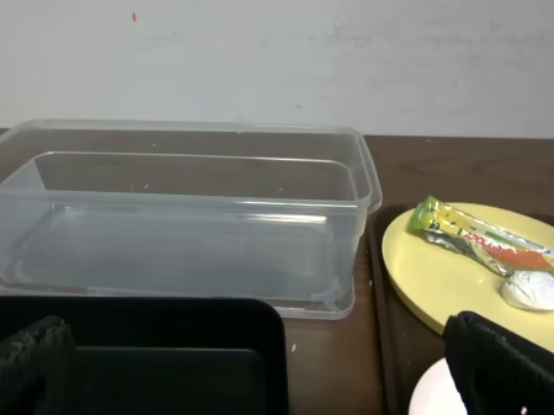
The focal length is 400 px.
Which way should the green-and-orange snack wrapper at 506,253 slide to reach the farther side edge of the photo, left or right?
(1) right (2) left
(2)
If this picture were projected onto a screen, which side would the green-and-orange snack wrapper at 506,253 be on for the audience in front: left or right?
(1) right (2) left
(1)
